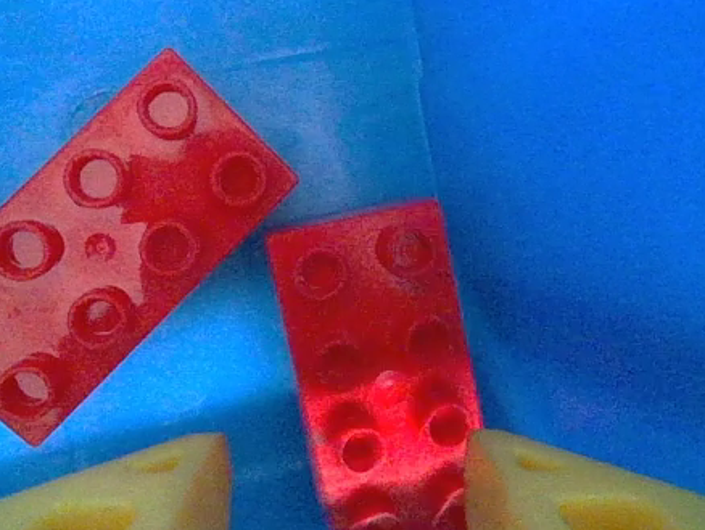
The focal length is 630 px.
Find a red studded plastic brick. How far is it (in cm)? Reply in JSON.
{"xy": [152, 195], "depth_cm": 10.3}
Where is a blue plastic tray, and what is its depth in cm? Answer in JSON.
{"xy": [462, 42], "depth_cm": 11.3}
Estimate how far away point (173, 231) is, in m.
0.10
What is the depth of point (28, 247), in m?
0.10
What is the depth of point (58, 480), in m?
0.07
